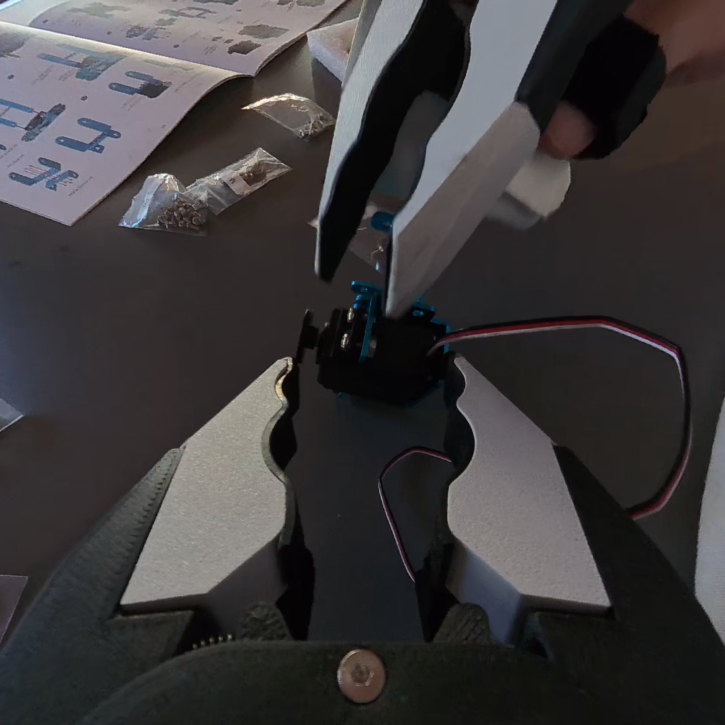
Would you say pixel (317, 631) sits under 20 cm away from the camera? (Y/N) Y
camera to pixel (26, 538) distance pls about 16.1 cm
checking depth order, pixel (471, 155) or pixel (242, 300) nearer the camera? pixel (471, 155)
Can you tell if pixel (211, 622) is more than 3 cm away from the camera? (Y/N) Y
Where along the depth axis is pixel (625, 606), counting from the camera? about 5.7 cm
